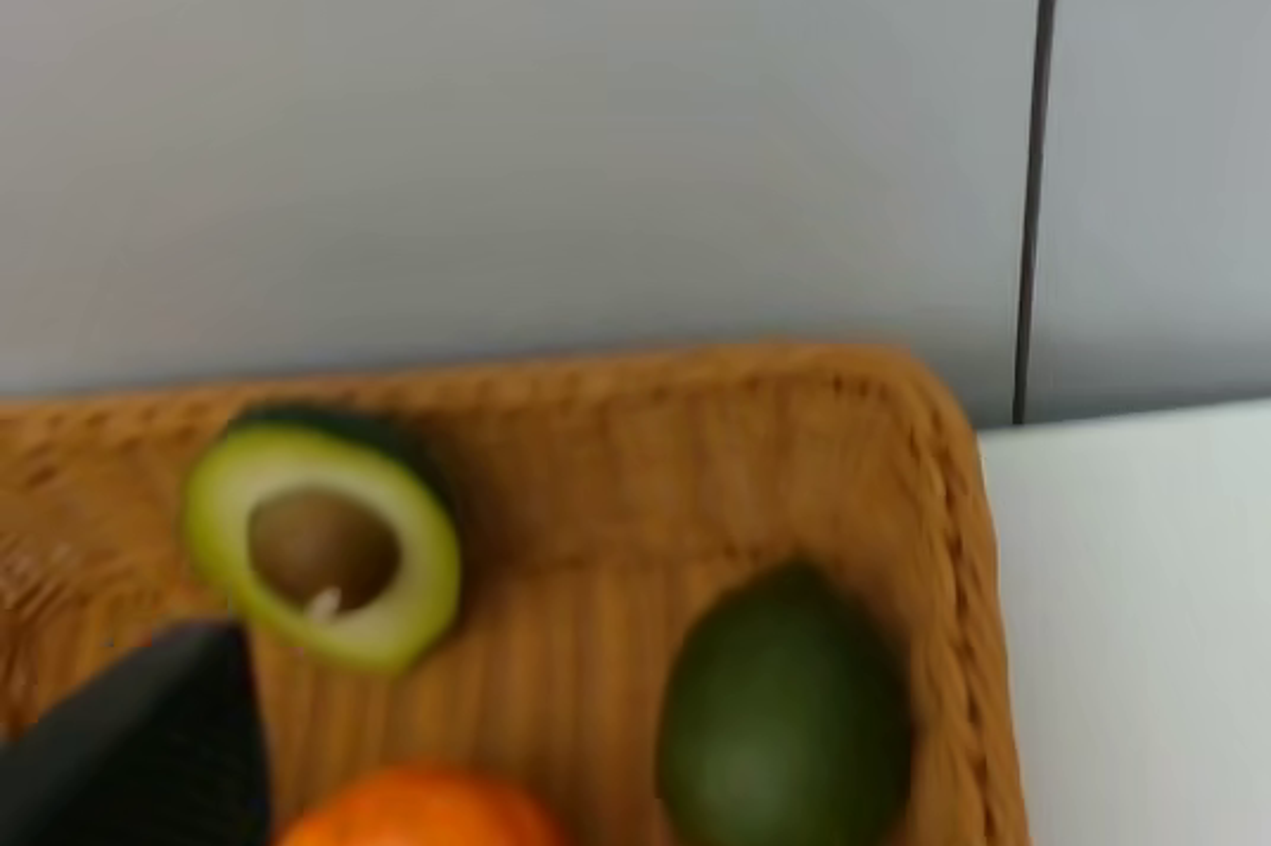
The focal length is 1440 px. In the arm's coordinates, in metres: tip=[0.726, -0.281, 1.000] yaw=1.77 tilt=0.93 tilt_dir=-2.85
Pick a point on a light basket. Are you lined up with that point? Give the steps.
Light basket: pixel (712, 425)
Going straight down, the gripper lands: below the picture
Gap right in the picture ≈ -0.036 m
Gap up in the picture ≈ 0.133 m
Picture right, in the arm's axes = (cos(yaw), sin(yaw)) = (cos(1.77), sin(1.77)) = (-0.198, 0.980)
Picture up, in the arm's axes = (-sin(yaw), cos(yaw)) = (-0.980, -0.198)
Move = gap right · picture right + gap up · picture up = -0.036 · (-0.198, 0.980) + 0.133 · (-0.980, -0.198) = (-0.123, -0.062) m
New position = tip + move = (0.726, -0.281) + (-0.123, -0.062) = (0.603, -0.343) m
Distance to move = √((-0.123)² + (-0.062)²) = 0.138 m
Lined up (within 0.02 m)? 0.138 ≥ 0.02, so no
